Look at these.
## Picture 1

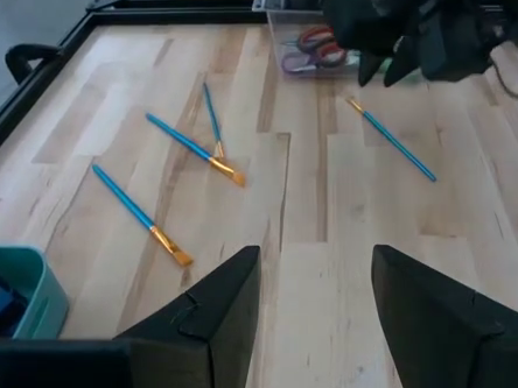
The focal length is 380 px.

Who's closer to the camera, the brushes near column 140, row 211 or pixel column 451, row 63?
Pixel column 451, row 63
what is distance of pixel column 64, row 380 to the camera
37 millimeters
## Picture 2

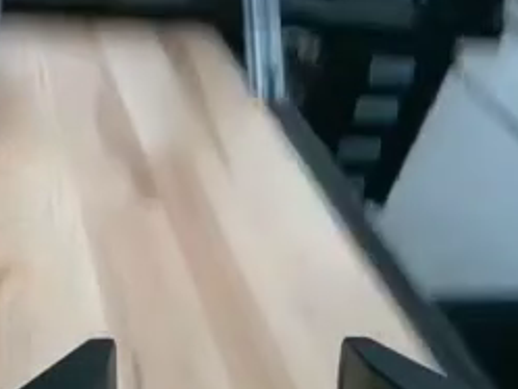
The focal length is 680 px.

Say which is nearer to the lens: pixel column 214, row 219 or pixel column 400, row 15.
Pixel column 214, row 219
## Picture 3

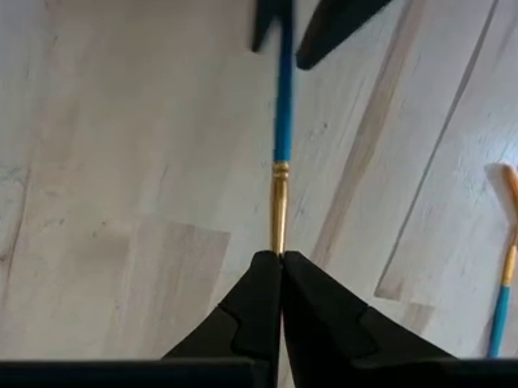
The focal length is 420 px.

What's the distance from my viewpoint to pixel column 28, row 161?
165 millimeters
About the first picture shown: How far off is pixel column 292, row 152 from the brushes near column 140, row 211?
178 millimeters
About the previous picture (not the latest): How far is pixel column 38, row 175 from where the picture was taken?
345 millimeters
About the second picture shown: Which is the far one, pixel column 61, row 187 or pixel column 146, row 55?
Pixel column 146, row 55
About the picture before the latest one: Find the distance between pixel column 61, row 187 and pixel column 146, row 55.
178 millimeters
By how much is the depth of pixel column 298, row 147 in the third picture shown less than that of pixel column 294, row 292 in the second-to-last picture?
131 millimeters
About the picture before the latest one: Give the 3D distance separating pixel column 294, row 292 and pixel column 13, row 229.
137 millimeters
